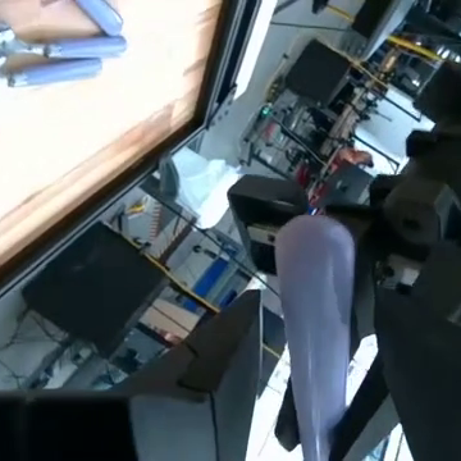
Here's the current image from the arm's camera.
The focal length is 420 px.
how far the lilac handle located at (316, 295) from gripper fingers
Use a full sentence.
The straight-line distance between the gripper tips and the lilac handle located at (316, 295) is 1.4 cm.

